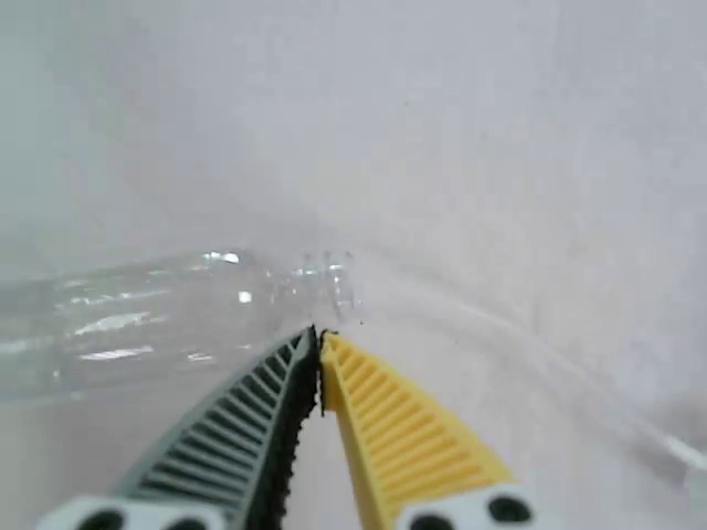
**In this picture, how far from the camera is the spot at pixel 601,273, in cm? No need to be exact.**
14 centimeters

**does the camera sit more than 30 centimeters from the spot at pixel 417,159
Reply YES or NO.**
NO

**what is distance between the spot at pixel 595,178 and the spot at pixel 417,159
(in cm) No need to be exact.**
5 centimeters

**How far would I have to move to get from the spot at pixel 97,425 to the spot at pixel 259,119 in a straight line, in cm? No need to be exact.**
12 centimeters

